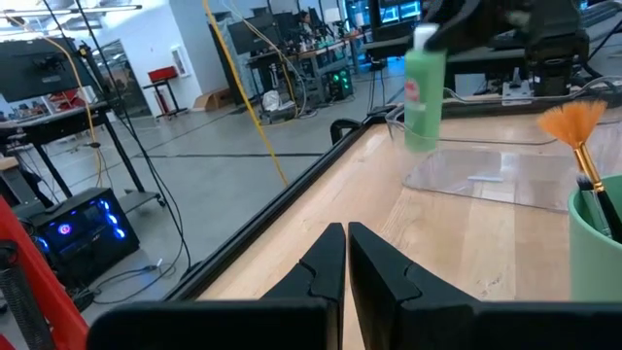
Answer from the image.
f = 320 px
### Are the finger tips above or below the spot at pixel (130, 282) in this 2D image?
above

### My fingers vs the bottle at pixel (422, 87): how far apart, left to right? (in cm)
12.6 to the right

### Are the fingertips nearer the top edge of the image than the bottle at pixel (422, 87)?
no

